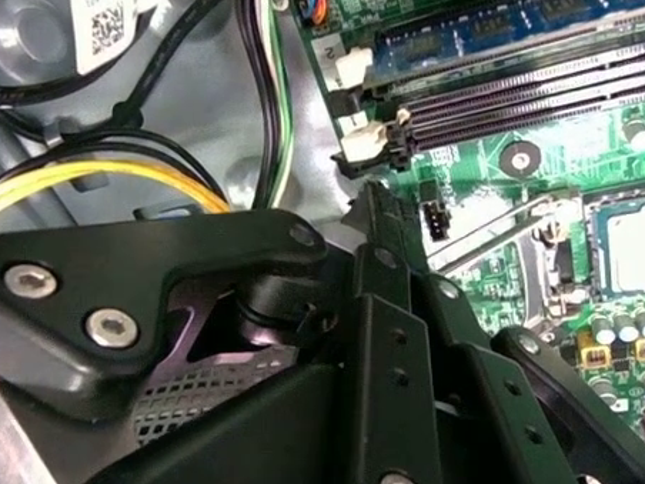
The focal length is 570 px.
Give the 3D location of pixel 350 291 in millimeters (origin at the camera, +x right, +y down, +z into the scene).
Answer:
(5, 10, 107)

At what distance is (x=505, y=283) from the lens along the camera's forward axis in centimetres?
19.1

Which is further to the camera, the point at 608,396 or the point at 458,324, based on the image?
the point at 608,396

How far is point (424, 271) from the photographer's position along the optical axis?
13.1 centimetres

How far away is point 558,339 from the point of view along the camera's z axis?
204mm

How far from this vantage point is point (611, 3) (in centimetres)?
11.2

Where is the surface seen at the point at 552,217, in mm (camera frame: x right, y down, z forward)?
(70, -7, 169)

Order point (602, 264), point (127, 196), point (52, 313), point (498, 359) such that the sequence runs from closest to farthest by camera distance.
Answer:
point (52, 313)
point (498, 359)
point (602, 264)
point (127, 196)

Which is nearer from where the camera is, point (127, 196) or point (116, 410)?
point (116, 410)

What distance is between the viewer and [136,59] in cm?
17.1

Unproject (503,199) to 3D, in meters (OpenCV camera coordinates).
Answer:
(0.055, -0.013, 0.172)

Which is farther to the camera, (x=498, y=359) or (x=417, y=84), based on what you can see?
(x=417, y=84)

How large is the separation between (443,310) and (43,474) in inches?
3.06

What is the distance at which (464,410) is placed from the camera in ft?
0.307

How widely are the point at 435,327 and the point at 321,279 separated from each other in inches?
0.98

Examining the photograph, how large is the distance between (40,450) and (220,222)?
0.164ft

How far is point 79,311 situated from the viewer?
72mm

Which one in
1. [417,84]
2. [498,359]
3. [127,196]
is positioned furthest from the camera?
[127,196]

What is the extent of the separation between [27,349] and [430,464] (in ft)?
0.165

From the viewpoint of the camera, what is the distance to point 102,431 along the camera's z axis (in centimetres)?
7.2

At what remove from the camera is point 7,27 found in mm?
172

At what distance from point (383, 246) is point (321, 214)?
0.069 metres

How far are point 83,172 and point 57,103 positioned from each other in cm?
7.9
